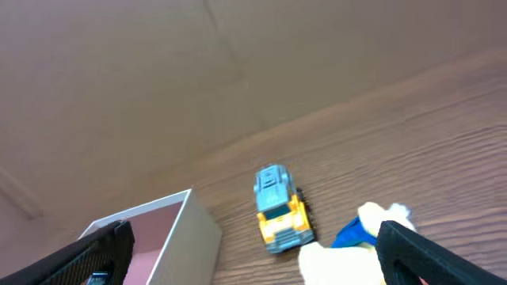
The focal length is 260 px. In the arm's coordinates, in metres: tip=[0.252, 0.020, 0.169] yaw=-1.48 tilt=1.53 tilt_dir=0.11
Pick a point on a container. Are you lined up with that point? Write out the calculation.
Container: pixel (190, 241)
Going straight down, the gripper lands: below the picture
Error right in the picture ≈ -0.140 m
Error up in the picture ≈ 0.149 m
Picture right, in the arm's axes = (cos(yaw), sin(yaw)) = (cos(-1.48), sin(-1.48)) = (0.091, -0.996)
Picture up, in the arm's axes = (-sin(yaw), cos(yaw)) = (0.996, 0.091)
Move = error right × picture right + error up × picture up = -0.140 × (0.091, -0.996) + 0.149 × (0.996, 0.091) = (0.136, 0.153) m
Target = tip + move = (0.252, 0.020) + (0.136, 0.153) = (0.388, 0.173) m
Length of the move = √(0.136² + 0.153²) = 0.205 m
Lined up (within 0.02 m)? 0.205 ≥ 0.02, so no
